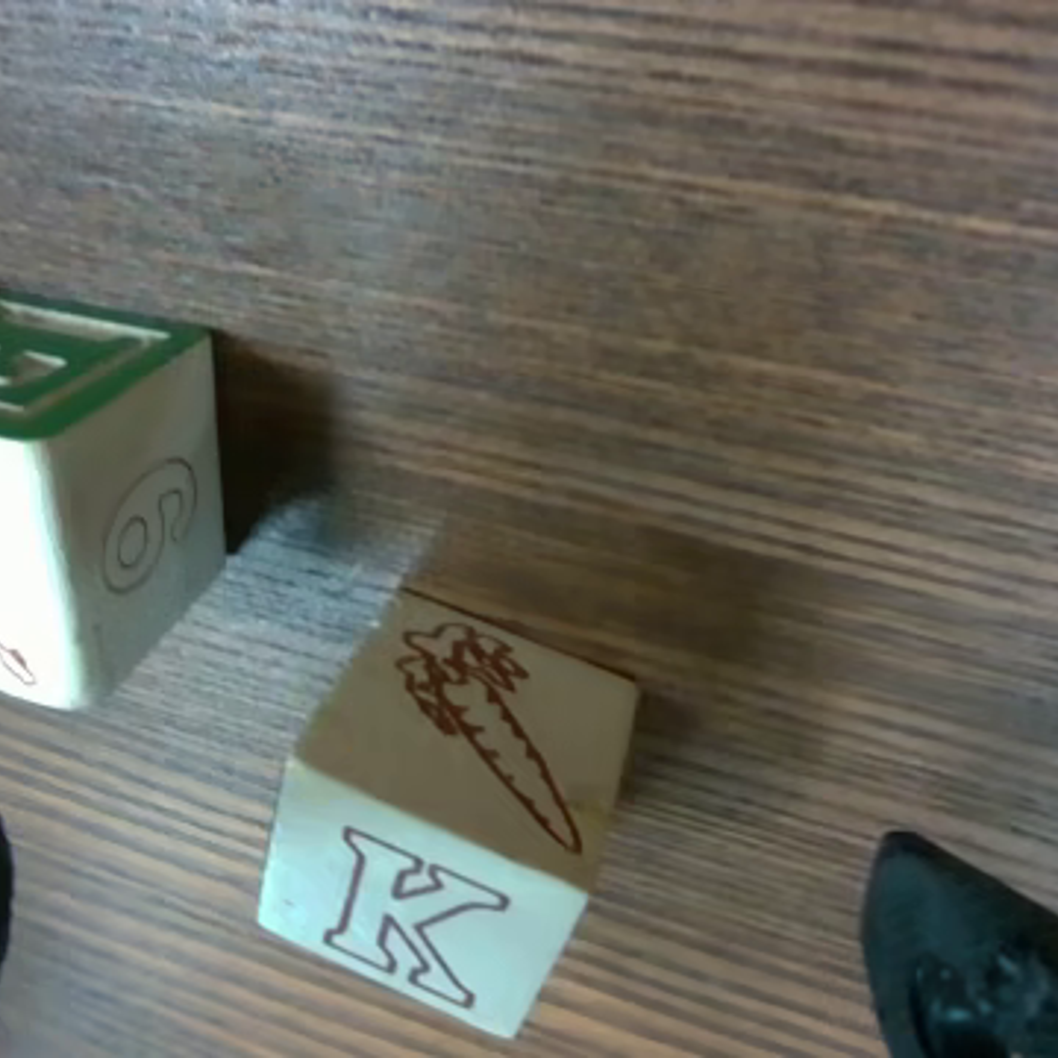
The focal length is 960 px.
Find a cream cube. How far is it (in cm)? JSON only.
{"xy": [456, 765], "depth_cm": 9.1}
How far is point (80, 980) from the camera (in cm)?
18.4
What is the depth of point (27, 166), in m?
0.098
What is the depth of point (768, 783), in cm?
10.8
